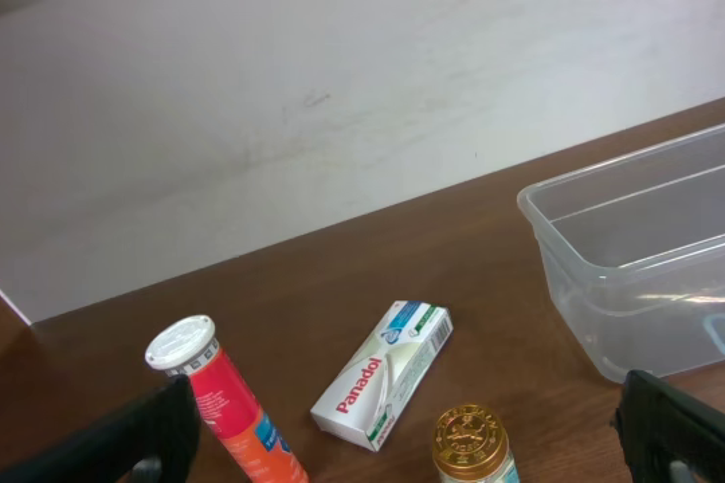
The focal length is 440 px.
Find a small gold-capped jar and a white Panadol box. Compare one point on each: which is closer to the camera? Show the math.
Small gold-capped jar: pixel (471, 454), depth ≈ 20.7 cm
White Panadol box: pixel (359, 408), depth ≈ 28.8 cm
Depths: 20.7 < 28.8
Answer: small gold-capped jar
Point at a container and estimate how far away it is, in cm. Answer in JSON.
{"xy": [686, 230], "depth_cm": 35.6}
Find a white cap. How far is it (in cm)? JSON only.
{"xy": [179, 342], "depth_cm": 20.2}
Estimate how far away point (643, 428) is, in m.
0.086
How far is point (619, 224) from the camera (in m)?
0.346
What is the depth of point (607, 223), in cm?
34.4
